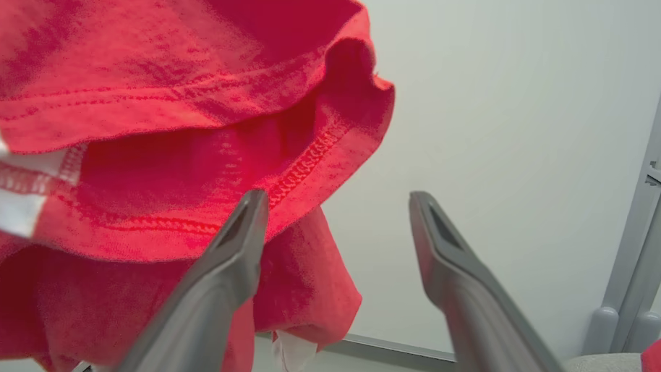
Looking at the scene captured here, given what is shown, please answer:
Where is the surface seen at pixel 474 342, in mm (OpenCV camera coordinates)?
(26, 28, 65)

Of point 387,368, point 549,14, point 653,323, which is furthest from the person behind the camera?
point 387,368

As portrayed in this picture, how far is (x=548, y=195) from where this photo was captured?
0.582m

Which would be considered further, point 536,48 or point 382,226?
point 382,226

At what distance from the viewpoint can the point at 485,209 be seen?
0.615 metres

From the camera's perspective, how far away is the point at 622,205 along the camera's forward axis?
1.835ft

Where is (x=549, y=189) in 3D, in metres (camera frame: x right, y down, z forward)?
(0.357, 0.005, 0.579)

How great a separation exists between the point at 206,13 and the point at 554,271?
686 millimetres

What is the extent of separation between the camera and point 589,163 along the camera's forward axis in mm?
552

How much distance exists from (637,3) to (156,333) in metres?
0.664

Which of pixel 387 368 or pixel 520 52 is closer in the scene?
pixel 520 52

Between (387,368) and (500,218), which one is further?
(387,368)

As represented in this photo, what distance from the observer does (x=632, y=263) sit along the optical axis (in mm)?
584

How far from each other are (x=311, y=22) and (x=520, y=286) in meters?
0.660

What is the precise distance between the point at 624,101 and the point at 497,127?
6.97 inches

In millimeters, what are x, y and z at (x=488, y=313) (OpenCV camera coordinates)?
(29, 24, 67)

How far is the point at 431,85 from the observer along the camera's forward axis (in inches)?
22.32

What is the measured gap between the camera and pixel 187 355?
2.53 inches

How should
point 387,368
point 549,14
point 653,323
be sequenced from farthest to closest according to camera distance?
point 387,368 > point 653,323 > point 549,14

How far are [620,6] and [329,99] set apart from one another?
56.0 cm

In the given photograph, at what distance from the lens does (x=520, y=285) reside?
0.640 meters

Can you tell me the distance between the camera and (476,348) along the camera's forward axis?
0.211 feet

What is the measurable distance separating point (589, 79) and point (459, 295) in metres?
0.594
